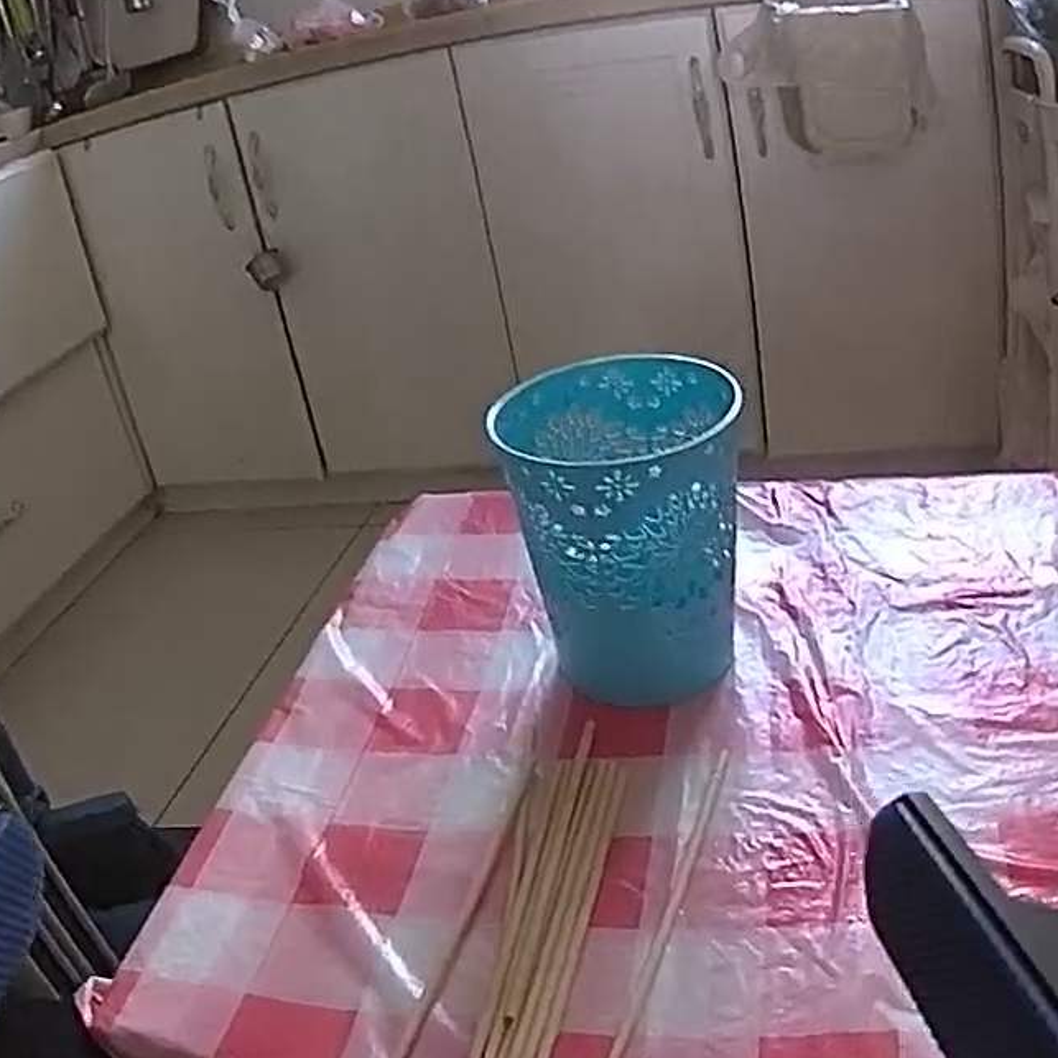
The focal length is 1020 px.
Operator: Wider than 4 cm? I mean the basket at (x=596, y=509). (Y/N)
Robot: Y
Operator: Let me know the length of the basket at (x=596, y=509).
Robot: 19.5 cm, roughly.
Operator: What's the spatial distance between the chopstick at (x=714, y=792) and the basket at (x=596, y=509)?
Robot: About 15.1 cm.
